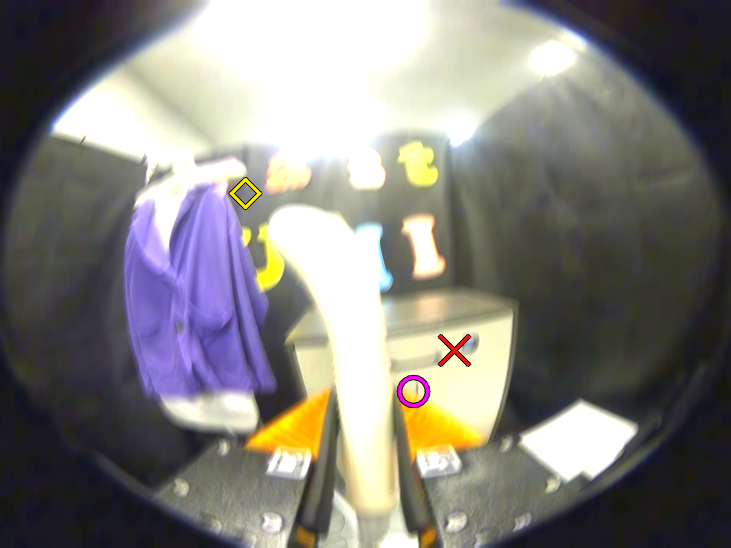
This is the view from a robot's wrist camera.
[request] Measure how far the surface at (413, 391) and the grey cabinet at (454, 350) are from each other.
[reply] About 0.140 meters, straight-line.
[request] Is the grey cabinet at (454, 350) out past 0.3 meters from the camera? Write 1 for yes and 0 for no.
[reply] 1
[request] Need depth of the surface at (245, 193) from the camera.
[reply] Approximately 1.045 meters.
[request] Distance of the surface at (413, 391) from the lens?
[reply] 0.488 meters.
